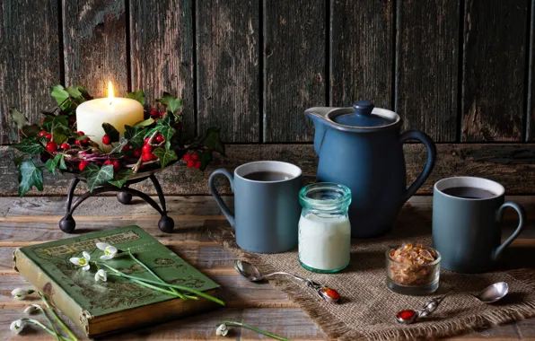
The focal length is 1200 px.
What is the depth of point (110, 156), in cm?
143.6
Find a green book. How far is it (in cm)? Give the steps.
Position in the image: (115, 291)
Edges: (16, 267), (215, 294)
Apparent size = sqrt((215 - 16)^2 + (294 - 267)^2) = 201 px
Real size ≈ 21.7 cm
Distance = focal length * real size / apparent size = 1200 * 21.7 / 201 = 129.6 cm
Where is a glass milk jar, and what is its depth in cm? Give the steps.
Position in the image: (324, 227)
Edges: (324, 272), (325, 182)
Apparent size = sqrt((325 - 324)^2 + (272 - 182)^2) = 90 px
Real size ≈ 10.1 cm
Distance = focal length * real size / apparent size = 1200 * 10.1 / 90 = 134.7 cm
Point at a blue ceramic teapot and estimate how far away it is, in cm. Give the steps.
Position in the image: (366, 161)
Edges: (343, 108), (391, 226)
Apparent size = sqrt((391 - 343)^2 + (226 - 108)^2) = 127 px
Real size ≈ 15.1 cm
Distance = focal length * real size / apparent size = 1200 * 15.1 / 127 = 142.7 cm
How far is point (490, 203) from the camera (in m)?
1.334
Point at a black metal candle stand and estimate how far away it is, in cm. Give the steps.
Position in the image: (121, 198)
Edges: (66, 202), (164, 200)
Apparent size = sqrt((164 - 66)^2 + (202 - 200)^2) = 98 px
Real size ≈ 12.1 cm
Distance = focal length * real size / apparent size = 1200 * 12.1 / 98 = 148.2 cm
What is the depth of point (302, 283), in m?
1.337
